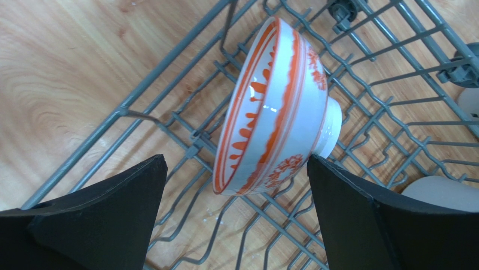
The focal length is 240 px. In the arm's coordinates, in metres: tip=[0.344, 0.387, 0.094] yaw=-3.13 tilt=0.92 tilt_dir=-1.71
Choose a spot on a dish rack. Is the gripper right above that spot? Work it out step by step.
Dish rack: pixel (384, 129)
Going straight down, the gripper lands at: (235, 161)
Error right in the picture ≈ 0.162 m
Error up in the picture ≈ 0.023 m
Picture right, in the arm's axes = (cos(yaw), sin(yaw)) = (cos(-3.13), sin(-3.13)) = (-1.000, -0.012)
Picture up, in the arm's axes = (-sin(yaw), cos(yaw)) = (0.012, -1.000)
Move = error right · picture right + error up · picture up = 0.162 · (-1.000, -0.012) + 0.023 · (0.012, -1.000) = (-0.162, -0.025) m
New position = tip + move = (0.344, 0.387) + (-0.162, -0.025) = (0.182, 0.362) m
Length of the move = √((-0.162)² + (-0.025)²) = 0.164 m
Lined up (within 0.02 m)? 0.164 ≥ 0.02, so no
